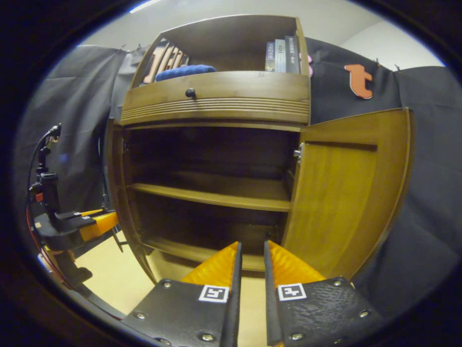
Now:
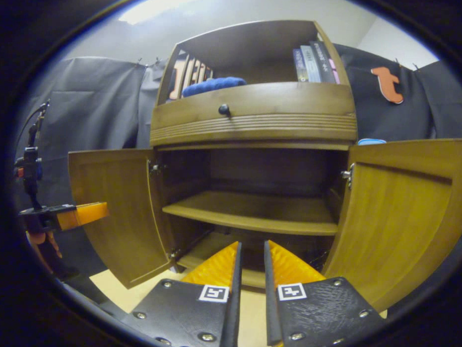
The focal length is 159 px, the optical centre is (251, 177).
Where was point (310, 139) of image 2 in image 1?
[265, 120]
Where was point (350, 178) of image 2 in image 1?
[300, 156]
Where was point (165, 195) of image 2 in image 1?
[131, 172]
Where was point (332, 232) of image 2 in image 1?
[286, 208]
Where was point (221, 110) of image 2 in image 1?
[187, 93]
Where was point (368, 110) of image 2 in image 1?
[333, 102]
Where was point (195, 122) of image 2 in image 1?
[164, 103]
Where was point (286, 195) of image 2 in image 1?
[246, 176]
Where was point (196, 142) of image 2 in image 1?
[163, 122]
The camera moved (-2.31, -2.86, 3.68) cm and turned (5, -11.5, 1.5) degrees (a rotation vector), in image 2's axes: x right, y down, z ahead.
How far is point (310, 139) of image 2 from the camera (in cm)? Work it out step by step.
In image 1: (265, 120)
Lens distortion: too large to triangulate
Depth by eye ≈ 28.4 cm
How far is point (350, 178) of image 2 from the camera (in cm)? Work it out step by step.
In image 1: (300, 156)
Lens distortion: too large to triangulate
Depth by eye ≈ 26.3 cm
